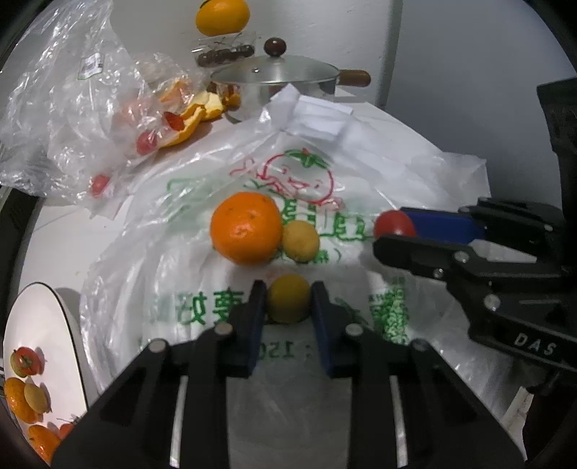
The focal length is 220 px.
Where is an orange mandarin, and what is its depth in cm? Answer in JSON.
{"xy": [246, 227], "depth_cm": 11.5}
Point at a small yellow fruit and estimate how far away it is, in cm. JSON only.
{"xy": [287, 302], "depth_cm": 10.9}
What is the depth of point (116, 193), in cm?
17.7
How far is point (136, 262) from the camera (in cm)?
12.3
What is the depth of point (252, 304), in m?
0.097
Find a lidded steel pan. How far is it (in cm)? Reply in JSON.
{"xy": [277, 79], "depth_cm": 19.0}
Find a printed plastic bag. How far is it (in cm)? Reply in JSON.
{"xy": [202, 299], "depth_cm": 12.7}
